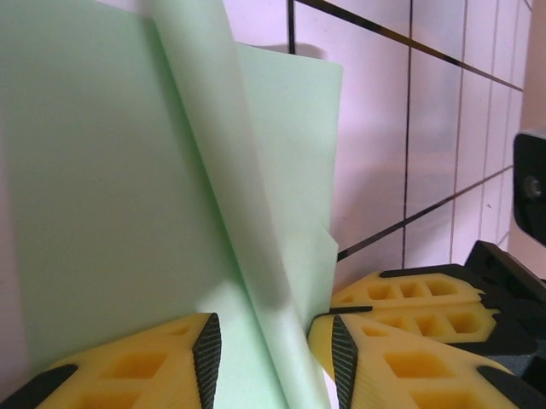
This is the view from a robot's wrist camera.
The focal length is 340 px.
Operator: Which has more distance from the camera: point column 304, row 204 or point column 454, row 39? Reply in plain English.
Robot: My answer is point column 454, row 39.
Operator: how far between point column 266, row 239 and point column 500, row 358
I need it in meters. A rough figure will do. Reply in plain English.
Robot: approx 0.08 m
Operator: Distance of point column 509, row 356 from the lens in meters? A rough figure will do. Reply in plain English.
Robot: Looks like 0.10 m.
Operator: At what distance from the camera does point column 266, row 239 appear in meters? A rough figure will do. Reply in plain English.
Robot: 0.10 m from the camera.
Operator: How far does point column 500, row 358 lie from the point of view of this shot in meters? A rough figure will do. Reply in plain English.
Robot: Around 0.10 m.
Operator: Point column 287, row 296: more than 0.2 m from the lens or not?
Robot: no
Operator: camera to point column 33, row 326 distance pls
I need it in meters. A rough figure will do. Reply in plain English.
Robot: I'd say 0.07 m.
